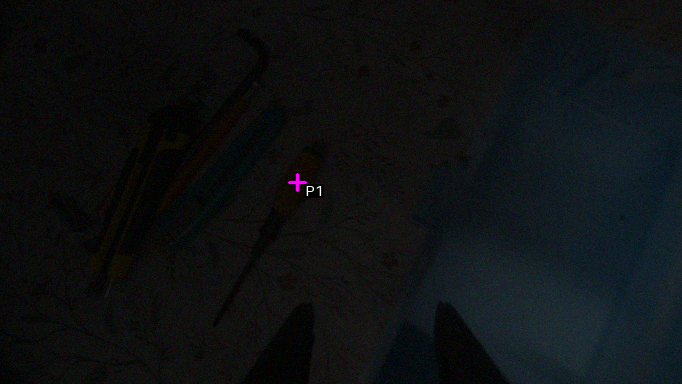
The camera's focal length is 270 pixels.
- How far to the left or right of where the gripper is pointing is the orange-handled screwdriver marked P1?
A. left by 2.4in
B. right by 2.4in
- A
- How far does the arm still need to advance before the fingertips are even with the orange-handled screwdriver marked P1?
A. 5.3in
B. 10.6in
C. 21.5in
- A
